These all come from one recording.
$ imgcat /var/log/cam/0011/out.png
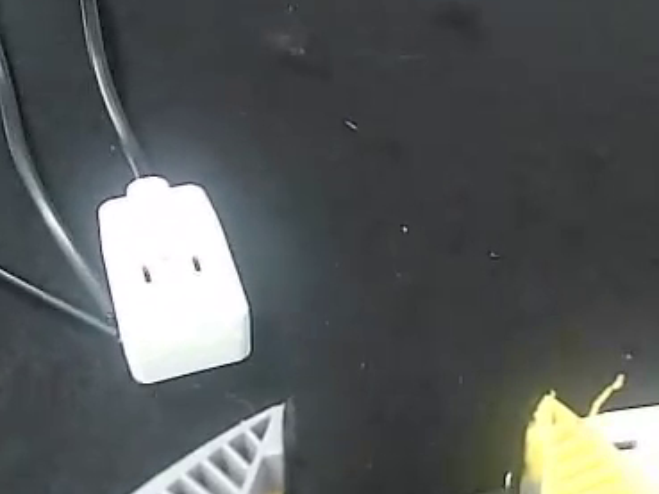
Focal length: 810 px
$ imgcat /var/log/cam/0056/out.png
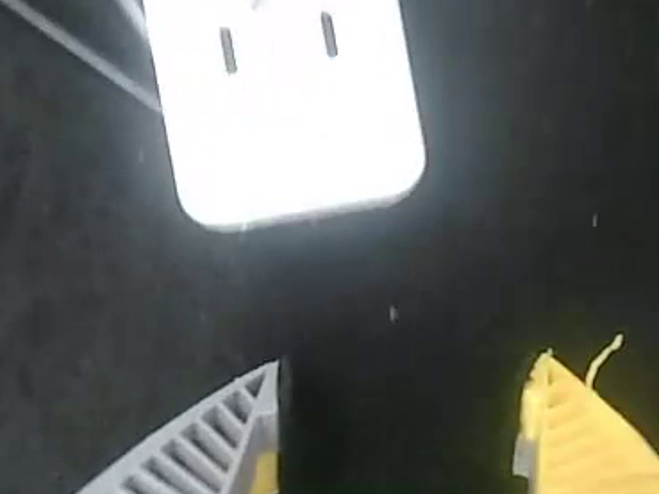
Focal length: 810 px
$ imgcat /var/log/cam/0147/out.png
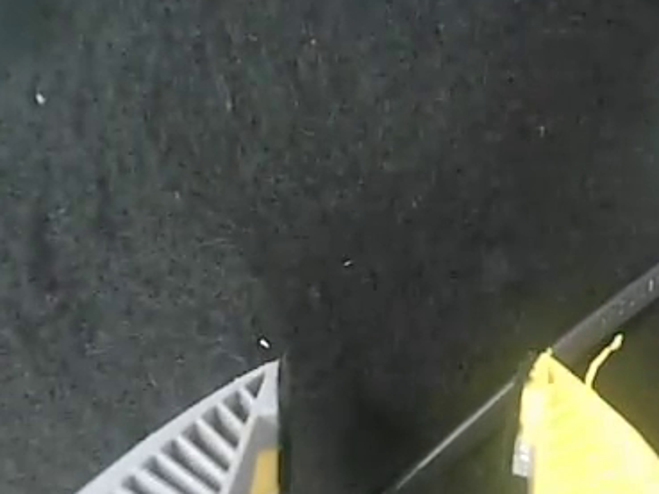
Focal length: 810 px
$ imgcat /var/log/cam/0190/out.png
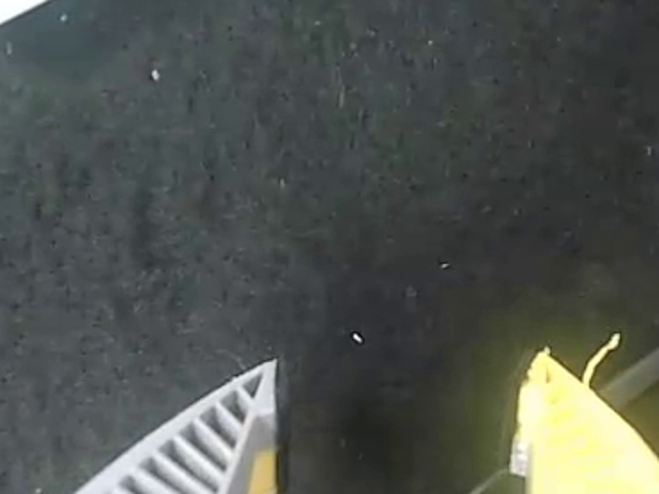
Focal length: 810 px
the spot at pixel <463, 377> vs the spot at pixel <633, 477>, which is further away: The spot at pixel <463, 377> is more distant.
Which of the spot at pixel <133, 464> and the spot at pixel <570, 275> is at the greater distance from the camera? Looks like the spot at pixel <570, 275>.
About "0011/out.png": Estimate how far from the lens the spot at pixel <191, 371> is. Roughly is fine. The spot at pixel <191, 371> sits about 201mm away.
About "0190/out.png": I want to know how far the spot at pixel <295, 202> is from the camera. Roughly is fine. Maybe 140mm.
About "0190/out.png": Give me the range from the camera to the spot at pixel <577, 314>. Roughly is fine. I'd say 139mm.
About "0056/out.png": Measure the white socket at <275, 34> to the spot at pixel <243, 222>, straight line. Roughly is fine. About 23mm apart.
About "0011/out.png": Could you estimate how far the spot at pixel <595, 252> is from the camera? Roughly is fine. It's 235mm away.
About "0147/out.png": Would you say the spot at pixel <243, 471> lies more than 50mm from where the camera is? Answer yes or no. yes
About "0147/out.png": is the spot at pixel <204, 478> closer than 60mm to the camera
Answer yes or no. no
